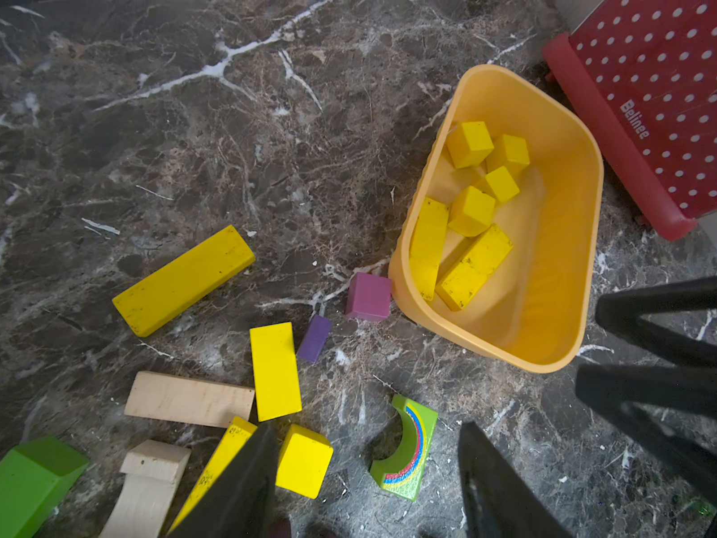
In this image, the depth of the spot at pixel <693, 306> is roughly 114 mm.
The Euclidean distance from the spot at pixel <664, 64> to the spot at pixel <523, 95> measures 158 mm.
Looking at the spot at pixel <523, 95> and the spot at pixel <62, 171>, the camera sits closer to the spot at pixel <62, 171>.
The range from the camera to the spot at pixel <279, 500> is 215 mm.
